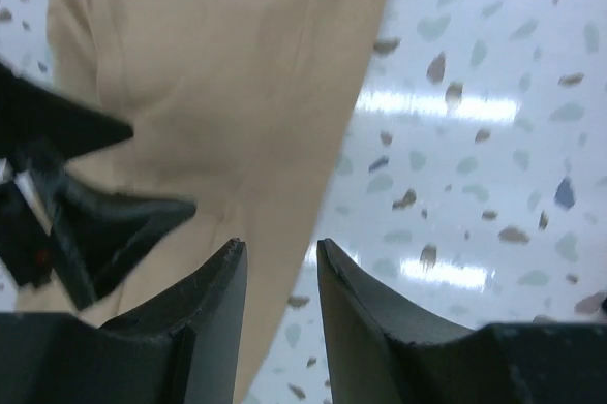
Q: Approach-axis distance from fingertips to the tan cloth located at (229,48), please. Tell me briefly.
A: Roughly 207 millimetres.
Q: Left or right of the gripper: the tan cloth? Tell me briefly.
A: I'd say left.
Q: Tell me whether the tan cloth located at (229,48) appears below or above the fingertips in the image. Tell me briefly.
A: The tan cloth located at (229,48) appears above the fingertips in the image.
